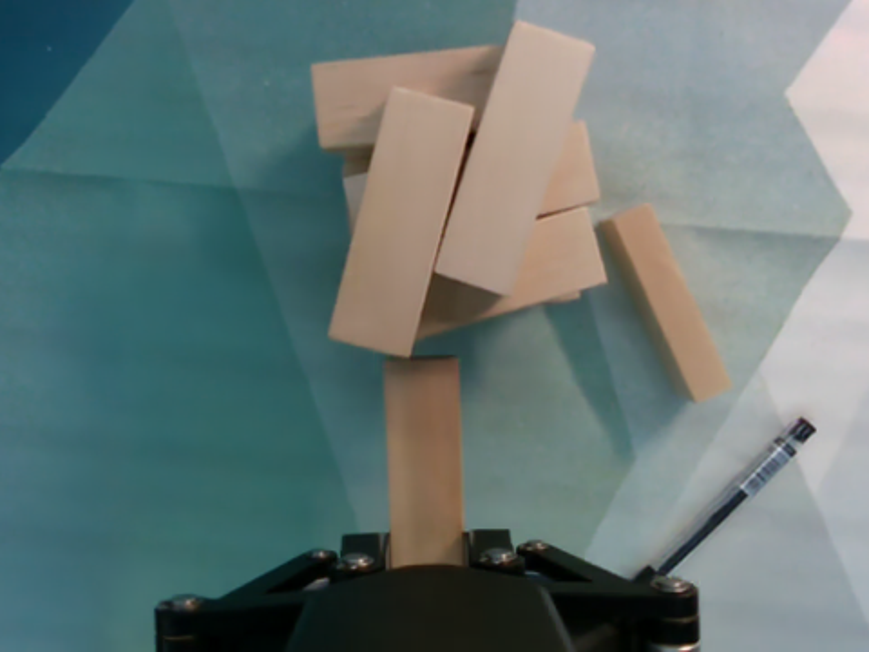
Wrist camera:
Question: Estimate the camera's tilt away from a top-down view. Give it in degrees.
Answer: approximately 4 deg

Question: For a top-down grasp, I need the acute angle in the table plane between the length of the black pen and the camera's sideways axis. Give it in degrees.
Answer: approximately 46 deg

